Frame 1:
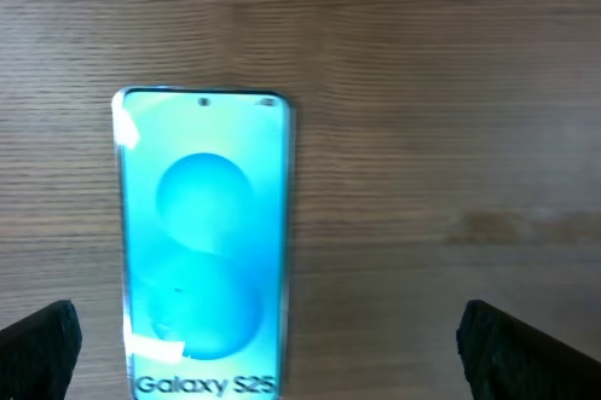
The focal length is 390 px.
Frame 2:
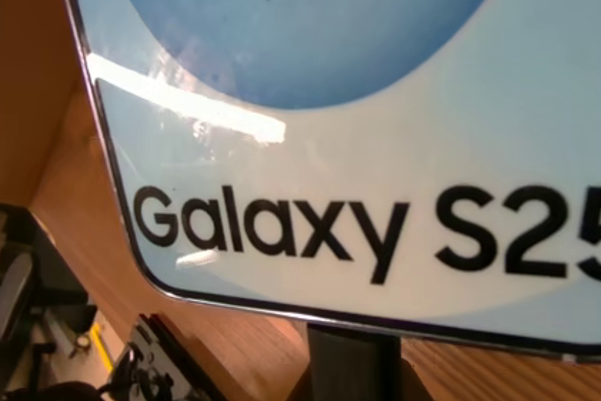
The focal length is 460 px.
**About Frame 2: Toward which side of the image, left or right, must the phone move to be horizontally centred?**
left

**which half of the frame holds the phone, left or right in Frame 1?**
left

